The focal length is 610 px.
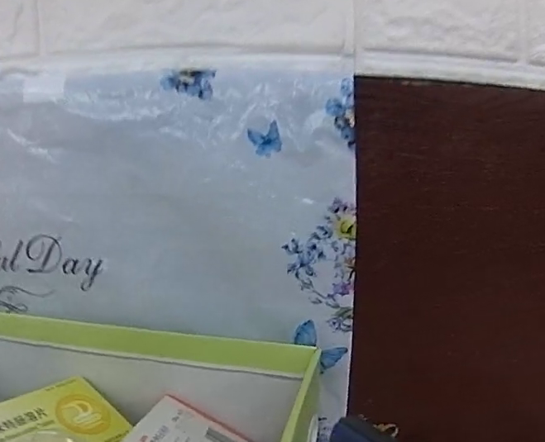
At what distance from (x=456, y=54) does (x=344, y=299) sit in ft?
0.516

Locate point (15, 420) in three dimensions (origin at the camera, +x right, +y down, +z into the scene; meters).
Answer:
(-0.149, 0.118, 0.326)

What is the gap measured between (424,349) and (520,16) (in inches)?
8.04

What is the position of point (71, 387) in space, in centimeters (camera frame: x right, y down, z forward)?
(-12.8, 10.8, 37.4)

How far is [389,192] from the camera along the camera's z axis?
342mm

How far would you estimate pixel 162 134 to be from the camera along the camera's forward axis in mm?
353

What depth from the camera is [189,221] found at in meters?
0.361

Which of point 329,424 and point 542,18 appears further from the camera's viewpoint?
point 329,424

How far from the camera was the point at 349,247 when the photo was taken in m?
0.352

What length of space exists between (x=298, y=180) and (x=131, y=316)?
13.7 cm

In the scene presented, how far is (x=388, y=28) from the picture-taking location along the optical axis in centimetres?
34.3

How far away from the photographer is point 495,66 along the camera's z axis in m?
0.338

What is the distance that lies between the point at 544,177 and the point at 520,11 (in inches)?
3.76

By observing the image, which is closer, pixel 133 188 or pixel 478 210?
pixel 478 210

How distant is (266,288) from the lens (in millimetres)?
363

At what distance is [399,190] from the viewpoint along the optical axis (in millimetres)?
341

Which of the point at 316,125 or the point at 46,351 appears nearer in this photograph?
the point at 316,125

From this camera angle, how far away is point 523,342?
13.62 inches

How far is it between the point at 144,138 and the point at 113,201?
0.146 ft

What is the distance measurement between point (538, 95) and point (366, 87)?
0.326 ft

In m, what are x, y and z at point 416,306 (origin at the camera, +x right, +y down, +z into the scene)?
(0.085, 0.048, 0.352)
